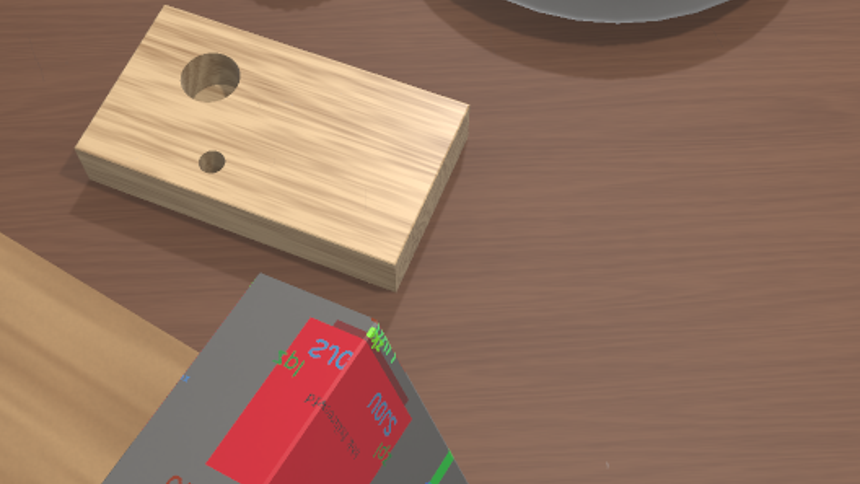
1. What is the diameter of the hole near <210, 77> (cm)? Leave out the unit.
2
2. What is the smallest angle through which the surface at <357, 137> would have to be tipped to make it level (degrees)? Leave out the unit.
0
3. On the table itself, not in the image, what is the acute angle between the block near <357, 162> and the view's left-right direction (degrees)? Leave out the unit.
22
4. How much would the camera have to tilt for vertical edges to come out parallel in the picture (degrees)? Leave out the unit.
62
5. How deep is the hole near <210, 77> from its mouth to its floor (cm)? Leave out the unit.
2
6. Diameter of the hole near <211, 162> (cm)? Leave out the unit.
1
